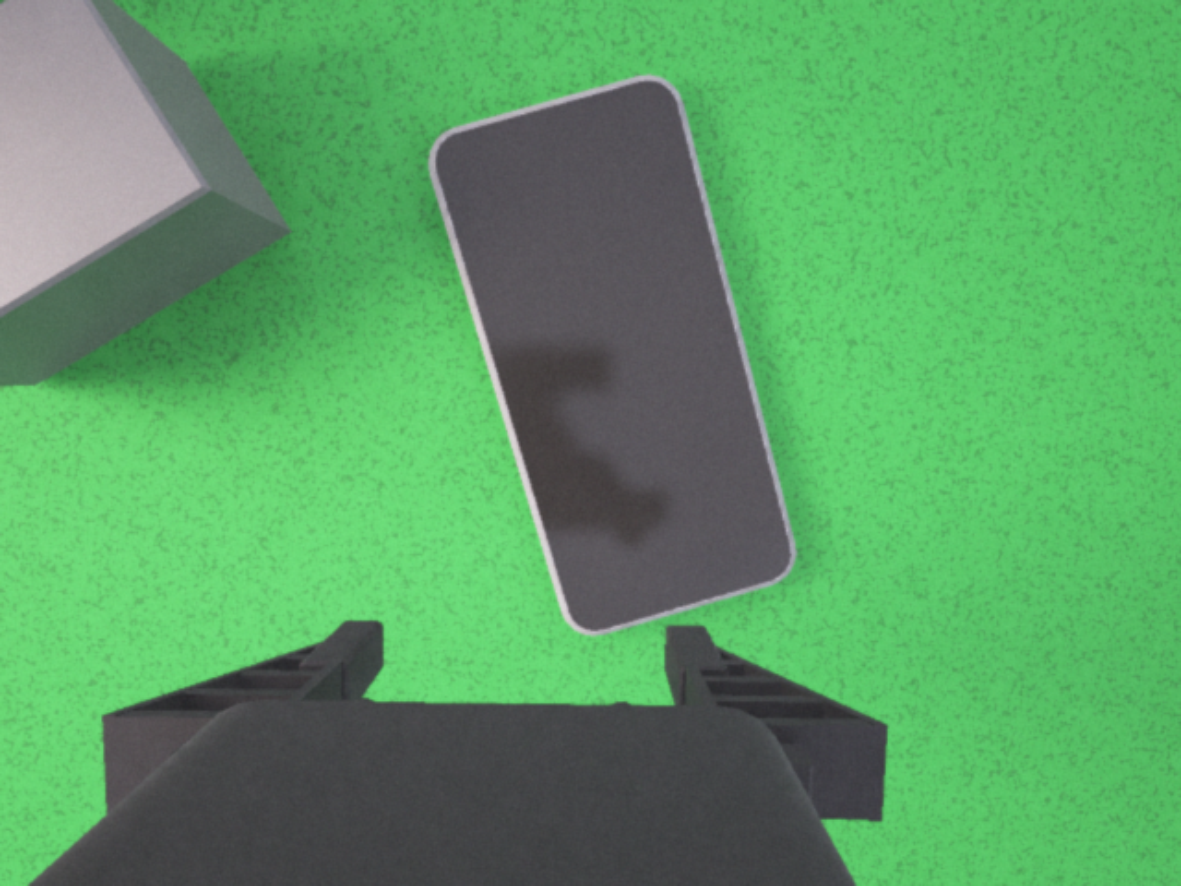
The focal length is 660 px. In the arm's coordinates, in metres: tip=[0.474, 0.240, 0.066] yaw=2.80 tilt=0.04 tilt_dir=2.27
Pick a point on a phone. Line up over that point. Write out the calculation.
Phone: at (615, 351)
Spot straight below the gripper: (534, 565)
Offset right in the picture ~ 0.021 m
Offset up in the picture ~ 0.063 m
Picture right, in the arm's axes = (cos(yaw), sin(yaw)) = (cos(2.80), sin(2.80)) = (-0.942, 0.335)
Picture up, in the arm's axes = (-sin(yaw), cos(yaw)) = (-0.335, -0.942)
Move = offset right * picture right + offset up * picture up = 0.021 * (-0.942, 0.335) + 0.063 * (-0.335, -0.942) = (-0.041, -0.052) m
New position = tip + move = (0.474, 0.240) + (-0.041, -0.052) = (0.433, 0.188) m
Distance to move = sqrt((-0.041)**2 + (-0.052)**2) = 0.066 m
Lined up before the move (within 0.02 m)? 0.066 >= 0.02, so no
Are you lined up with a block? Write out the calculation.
Block: at (107, 183)
Spot straight below the gripper: (534, 565)
Offset right in the picture ~ -0.088 m
Offset up in the picture ~ 0.094 m
Picture right, in the arm's axes = (cos(yaw), sin(yaw)) = (cos(2.80), sin(2.80)) = (-0.942, 0.335)
Picture up, in the arm's axes = (-sin(yaw), cos(yaw)) = (-0.335, -0.942)
Move = offset right * picture right + offset up * picture up = -0.088 * (-0.942, 0.335) + 0.094 * (-0.335, -0.942) = (0.051, -0.118) m
New position = tip + move = (0.474, 0.240) + (0.051, -0.118) = (0.525, 0.122) m
Distance to move = sqrt(0.051**2 + (-0.118)**2) = 0.129 m
Lined up (within 0.02 m)? 0.129 >= 0.02, so no
